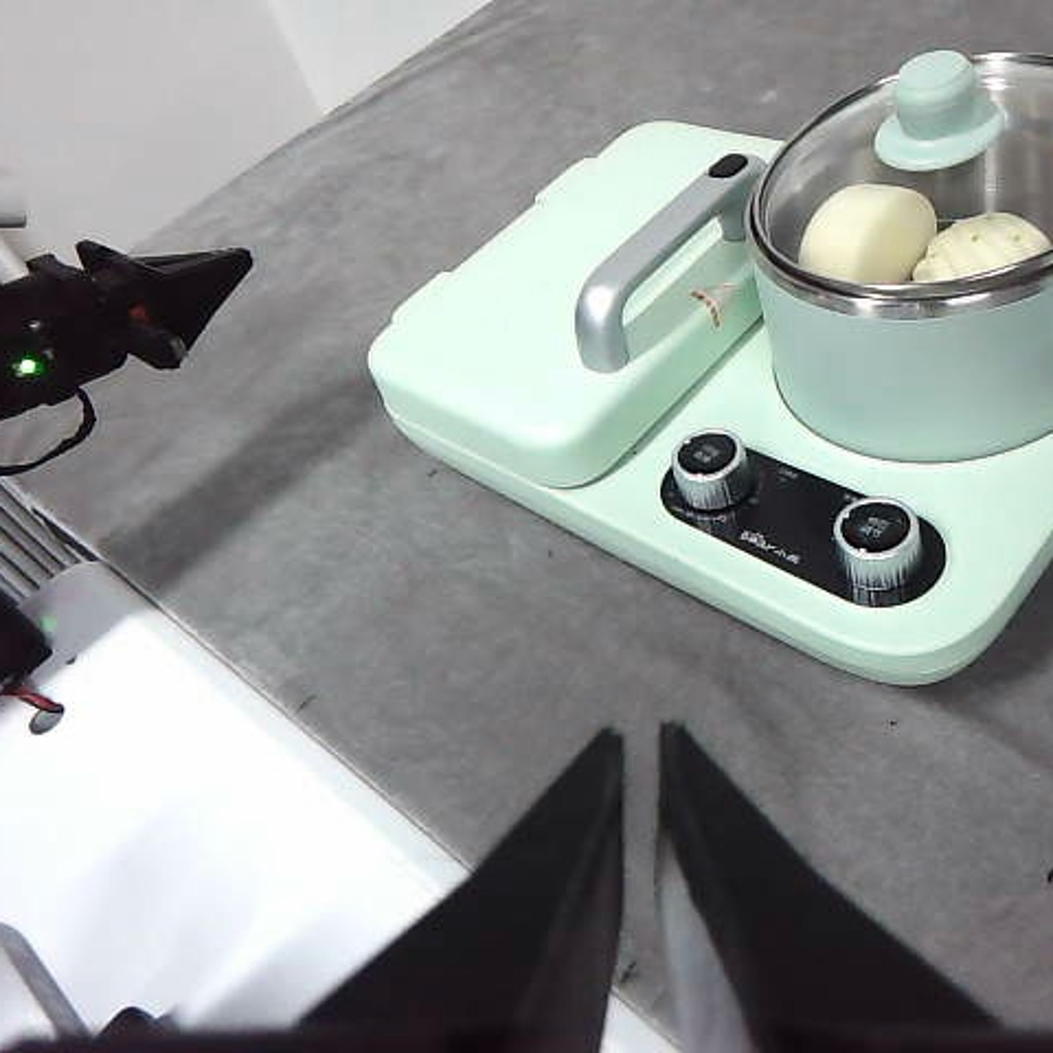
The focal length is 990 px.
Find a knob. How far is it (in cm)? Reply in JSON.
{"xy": [714, 477], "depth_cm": 42.7}
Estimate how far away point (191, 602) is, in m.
0.561
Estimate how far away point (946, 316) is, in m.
0.369
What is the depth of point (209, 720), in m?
0.500
